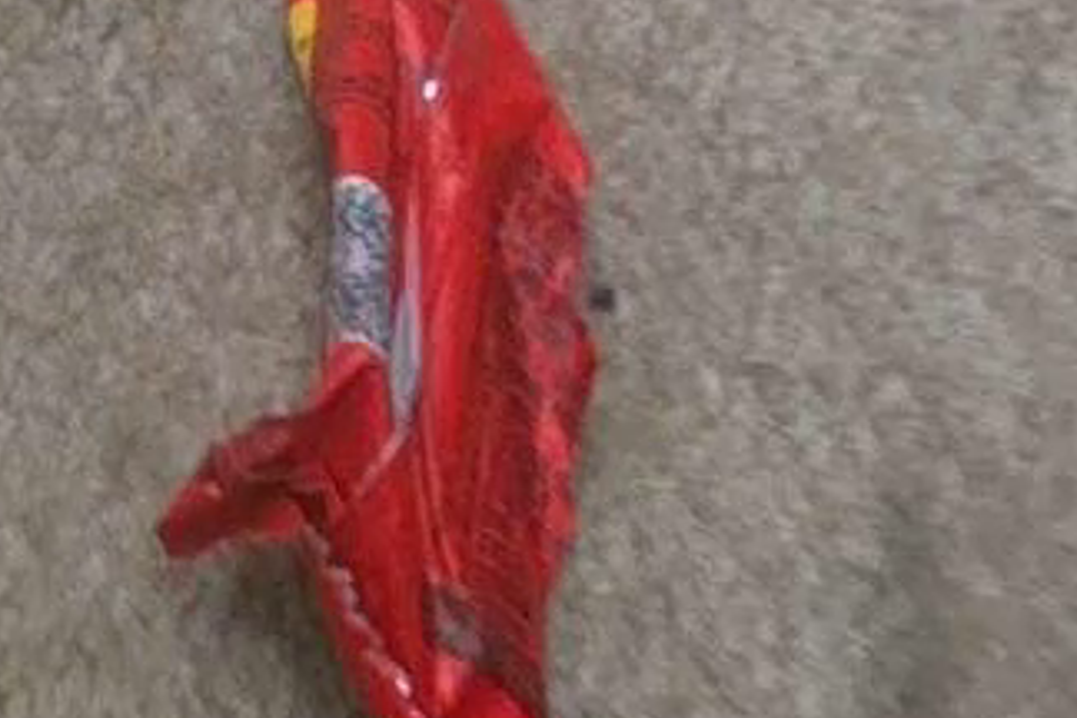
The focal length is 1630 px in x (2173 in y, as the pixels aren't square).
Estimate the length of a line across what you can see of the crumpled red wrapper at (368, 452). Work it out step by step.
Actual size ≈ 3.4 cm
Edges: (218, 445), (580, 463)
Size in the image = √((580 − 218)² + (463 − 445)²) = 362 px
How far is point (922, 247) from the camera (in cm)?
16.4
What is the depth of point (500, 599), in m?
0.14
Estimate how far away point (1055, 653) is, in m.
0.15
